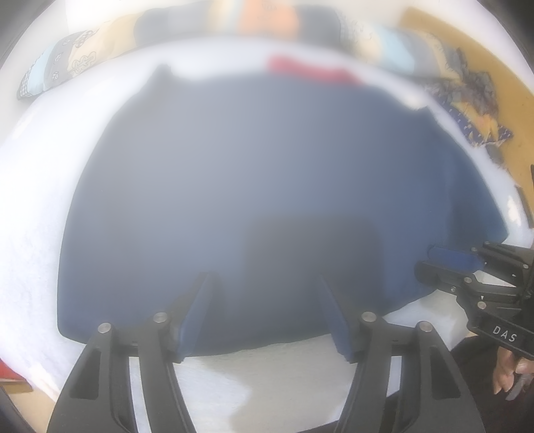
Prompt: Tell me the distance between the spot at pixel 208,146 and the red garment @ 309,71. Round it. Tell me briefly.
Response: Around 0.26 m.

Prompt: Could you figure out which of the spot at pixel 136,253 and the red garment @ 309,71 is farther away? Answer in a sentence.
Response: The red garment @ 309,71 sits farther back.

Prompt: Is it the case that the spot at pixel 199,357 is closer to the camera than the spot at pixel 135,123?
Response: Yes.

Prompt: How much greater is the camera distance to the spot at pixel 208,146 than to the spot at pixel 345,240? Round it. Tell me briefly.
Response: Looks like 0.02 m.

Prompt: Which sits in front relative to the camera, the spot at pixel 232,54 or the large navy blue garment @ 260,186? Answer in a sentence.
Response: That's the large navy blue garment @ 260,186.

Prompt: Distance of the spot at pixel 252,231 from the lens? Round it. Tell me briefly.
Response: Roughly 0.15 m from the viewpoint.

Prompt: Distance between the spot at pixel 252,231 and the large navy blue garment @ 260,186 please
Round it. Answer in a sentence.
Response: I get 0.04 m.

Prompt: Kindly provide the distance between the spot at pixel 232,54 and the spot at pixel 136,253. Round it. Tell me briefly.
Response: ~0.45 m

